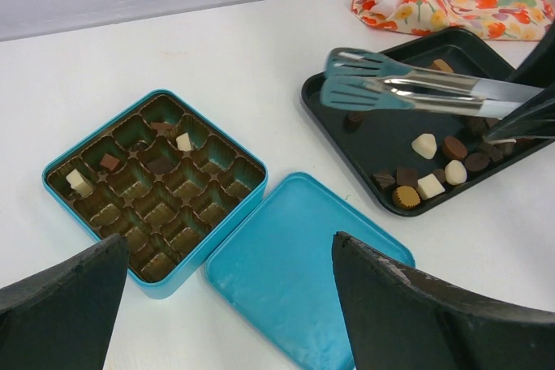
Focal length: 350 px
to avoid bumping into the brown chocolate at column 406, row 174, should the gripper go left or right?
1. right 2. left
2. left
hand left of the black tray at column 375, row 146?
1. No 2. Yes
2. Yes
